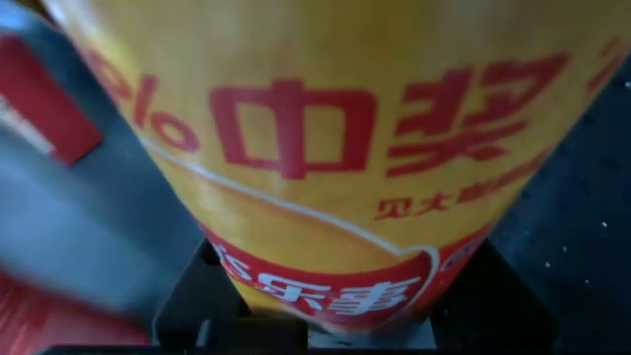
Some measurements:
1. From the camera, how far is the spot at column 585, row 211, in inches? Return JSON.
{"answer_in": 8.9}
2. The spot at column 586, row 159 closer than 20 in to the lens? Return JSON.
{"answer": true}
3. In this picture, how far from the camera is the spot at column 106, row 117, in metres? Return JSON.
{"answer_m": 0.484}
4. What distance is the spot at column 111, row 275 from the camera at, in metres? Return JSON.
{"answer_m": 0.332}
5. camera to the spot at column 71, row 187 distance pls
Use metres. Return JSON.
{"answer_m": 0.416}
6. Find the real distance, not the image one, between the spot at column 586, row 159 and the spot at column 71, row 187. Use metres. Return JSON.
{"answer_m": 0.531}
